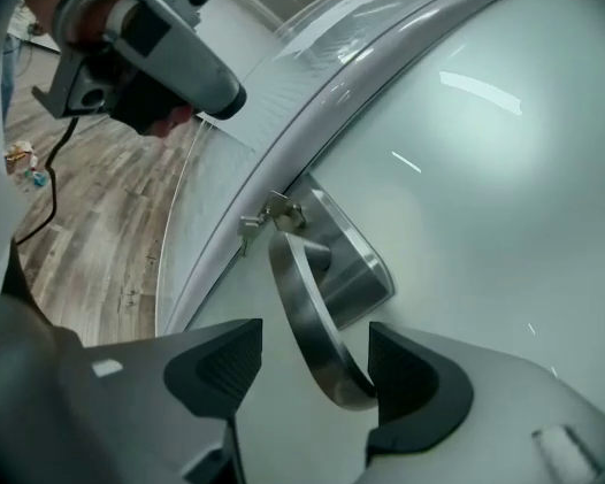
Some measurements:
The z-distance from the camera to the steel plate @ <347, 255> is 14.2 cm.
In camera coordinates, the point at <354, 235> has a depth of 14.1 cm.
The camera sees the point at <415, 122> at a depth of 12.6 cm.
From the viewpoint of this photo, the point at <435, 113> is 11.3 cm away.
Checking the point at <253, 164> against the point at <157, 210>, the one with less depth is the point at <253, 164>.
Ranking the point at <337, 254> and the point at <299, 124> by depth, the farther comes out as the point at <299, 124>.
distance from the point at <299, 124> to the steel plate @ <347, 255> is roughly 15.9 cm
